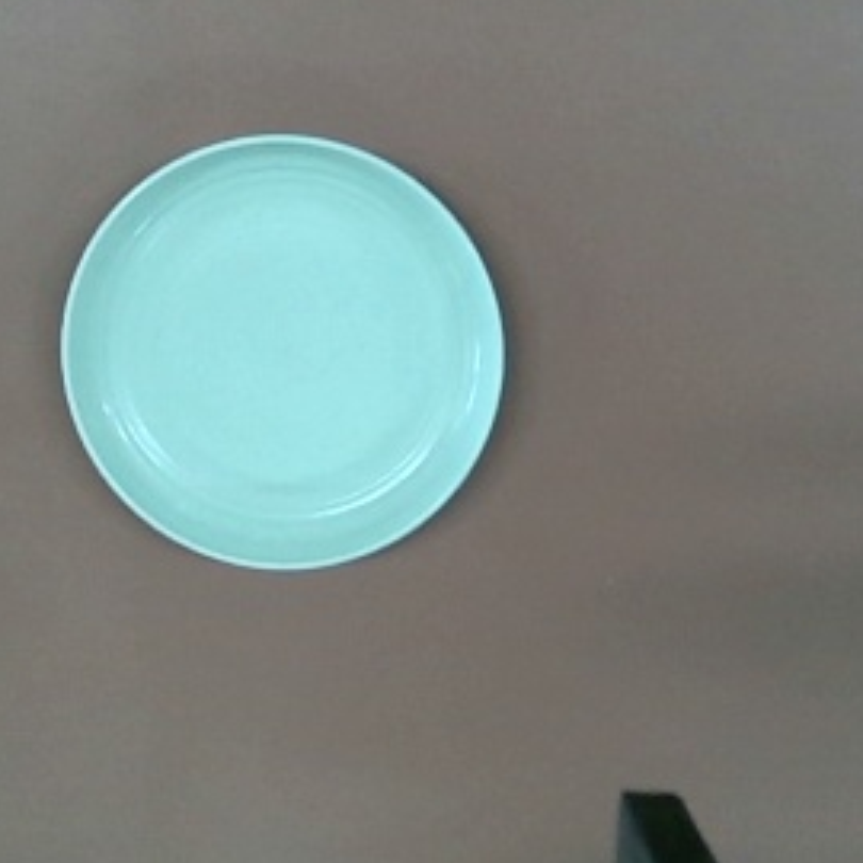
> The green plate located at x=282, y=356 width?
The green plate located at x=282, y=356: about 20.0 cm.
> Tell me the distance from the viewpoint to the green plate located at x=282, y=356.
Approximately 57.6 cm.
